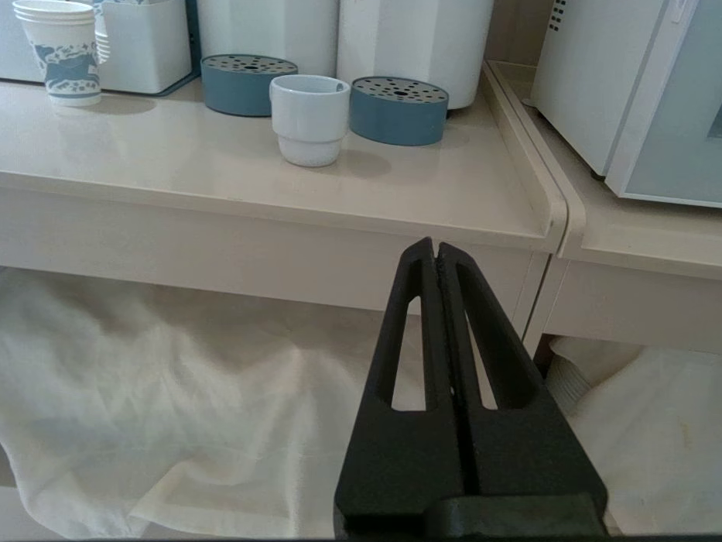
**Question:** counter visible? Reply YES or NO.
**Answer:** YES

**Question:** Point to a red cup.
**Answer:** This image doesn't seem to have a red cup in it.

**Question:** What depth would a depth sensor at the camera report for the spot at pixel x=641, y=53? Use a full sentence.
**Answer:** The depth of the spot at pixel x=641, y=53 is 46.8 cm.

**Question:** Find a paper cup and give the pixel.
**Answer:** x=65, y=50

